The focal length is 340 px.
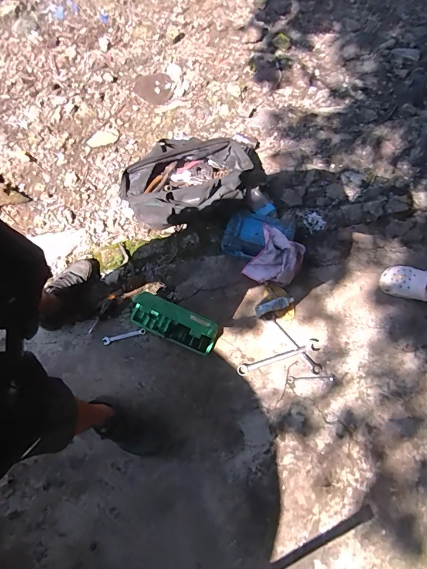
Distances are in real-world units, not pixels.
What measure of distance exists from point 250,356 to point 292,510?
0.473 meters

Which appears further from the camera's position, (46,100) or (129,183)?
(46,100)

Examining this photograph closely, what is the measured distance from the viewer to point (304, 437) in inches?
42.10

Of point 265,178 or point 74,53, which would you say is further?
point 74,53

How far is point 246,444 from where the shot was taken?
42.00 inches

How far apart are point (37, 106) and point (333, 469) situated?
70.74 inches

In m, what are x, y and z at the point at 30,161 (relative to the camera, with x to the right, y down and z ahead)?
(-0.749, -0.506, 1.381)

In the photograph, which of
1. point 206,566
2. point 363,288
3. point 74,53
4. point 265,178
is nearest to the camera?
point 206,566

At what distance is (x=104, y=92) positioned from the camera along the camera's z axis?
1471 mm

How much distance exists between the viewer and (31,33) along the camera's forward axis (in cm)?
155.2

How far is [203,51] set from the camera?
61.15 inches

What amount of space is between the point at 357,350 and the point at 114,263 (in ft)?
2.957

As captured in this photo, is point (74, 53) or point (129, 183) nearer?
point (129, 183)

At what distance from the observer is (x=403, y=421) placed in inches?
42.75

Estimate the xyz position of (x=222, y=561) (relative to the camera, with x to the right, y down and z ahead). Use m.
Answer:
(0.027, 0.809, 0.985)

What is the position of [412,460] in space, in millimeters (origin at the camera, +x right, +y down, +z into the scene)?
(624, 552, 1055)

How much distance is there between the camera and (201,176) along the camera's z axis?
130.9 cm

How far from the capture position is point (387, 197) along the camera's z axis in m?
1.299

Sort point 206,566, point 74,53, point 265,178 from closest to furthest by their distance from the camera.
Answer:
1. point 206,566
2. point 265,178
3. point 74,53

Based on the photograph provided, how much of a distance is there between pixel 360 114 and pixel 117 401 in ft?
4.866

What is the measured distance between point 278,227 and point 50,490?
3.669 feet

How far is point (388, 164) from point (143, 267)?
1.069 m

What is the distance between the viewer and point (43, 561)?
3.227ft
